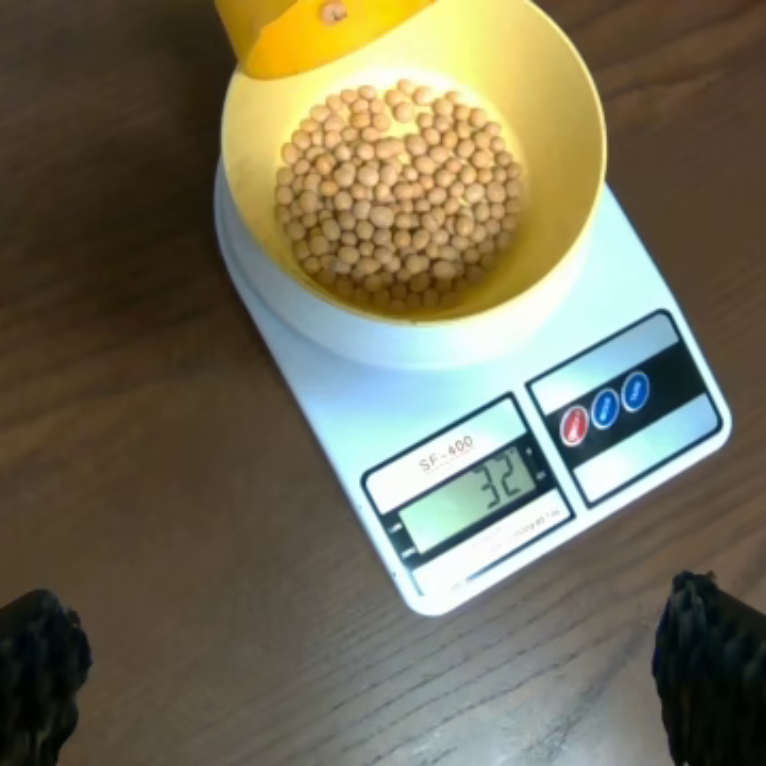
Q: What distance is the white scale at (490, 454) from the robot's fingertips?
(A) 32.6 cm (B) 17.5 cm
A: B
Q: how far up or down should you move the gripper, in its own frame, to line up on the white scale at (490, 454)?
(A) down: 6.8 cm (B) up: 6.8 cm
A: A
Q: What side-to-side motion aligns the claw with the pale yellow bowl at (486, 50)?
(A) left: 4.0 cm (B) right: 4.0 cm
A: B
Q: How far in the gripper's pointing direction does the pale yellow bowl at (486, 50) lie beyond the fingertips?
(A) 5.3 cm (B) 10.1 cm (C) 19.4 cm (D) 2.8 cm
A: C
